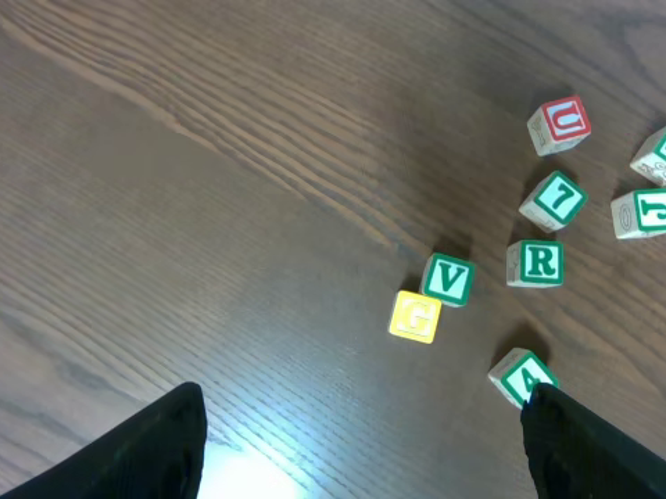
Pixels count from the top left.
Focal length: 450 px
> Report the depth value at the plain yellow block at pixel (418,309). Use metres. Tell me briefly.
Its depth is about 0.30 m.
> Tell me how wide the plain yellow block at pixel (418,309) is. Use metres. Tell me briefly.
It measures about 0.03 m.
